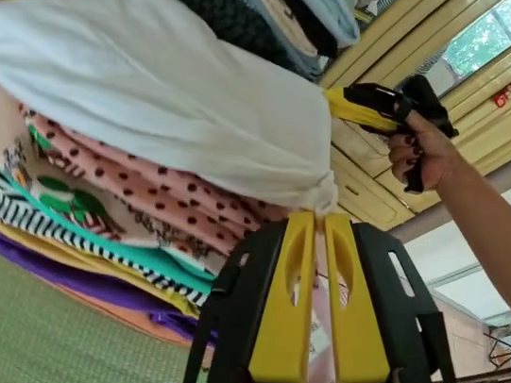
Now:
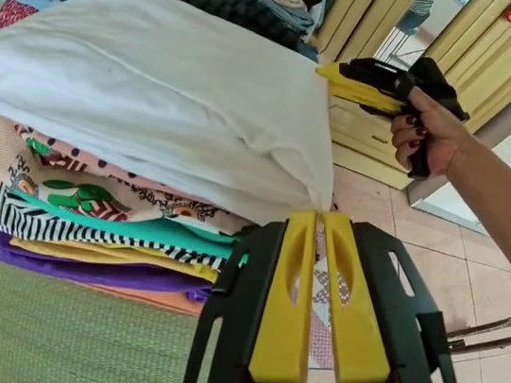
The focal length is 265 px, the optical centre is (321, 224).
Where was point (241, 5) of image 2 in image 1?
[260, 40]
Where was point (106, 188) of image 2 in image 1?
[100, 200]
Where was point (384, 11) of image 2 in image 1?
[385, 73]
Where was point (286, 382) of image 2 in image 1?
on the gripper
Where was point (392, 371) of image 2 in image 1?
on the gripper
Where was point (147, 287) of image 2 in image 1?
[114, 300]
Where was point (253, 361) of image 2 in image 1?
on the gripper
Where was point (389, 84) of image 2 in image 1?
moved
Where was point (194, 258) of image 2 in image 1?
[171, 286]
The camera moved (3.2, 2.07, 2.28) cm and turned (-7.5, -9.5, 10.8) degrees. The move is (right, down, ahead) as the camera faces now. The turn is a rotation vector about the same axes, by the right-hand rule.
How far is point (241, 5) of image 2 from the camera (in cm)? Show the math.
Match in image 1: (260, 40)
Lens distortion: too large to triangulate
Depth by eye: about 39.1 cm
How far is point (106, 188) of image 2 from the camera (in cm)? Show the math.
Match in image 1: (100, 200)
Lens distortion: too large to triangulate
Depth by eye: about 20.1 cm
